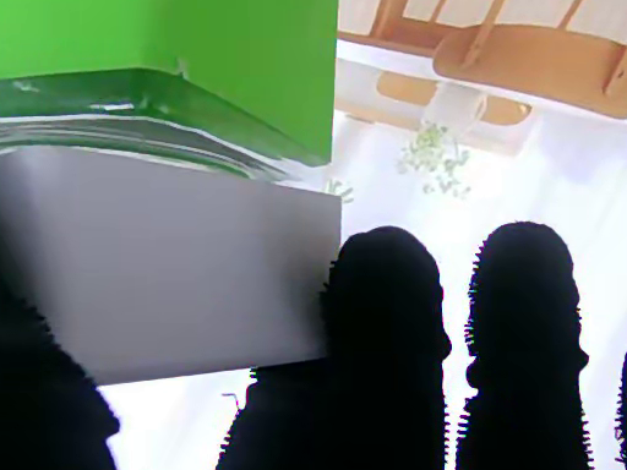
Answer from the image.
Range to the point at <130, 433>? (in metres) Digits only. 0.583
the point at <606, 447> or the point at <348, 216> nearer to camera point at <606, 447>
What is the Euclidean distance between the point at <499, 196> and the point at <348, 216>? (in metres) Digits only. 0.123
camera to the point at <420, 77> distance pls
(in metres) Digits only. 0.542
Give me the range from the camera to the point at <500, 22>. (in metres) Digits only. 0.522
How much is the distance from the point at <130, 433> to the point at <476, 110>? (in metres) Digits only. 0.394
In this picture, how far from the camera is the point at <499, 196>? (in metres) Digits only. 0.463
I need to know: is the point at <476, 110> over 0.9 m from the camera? no
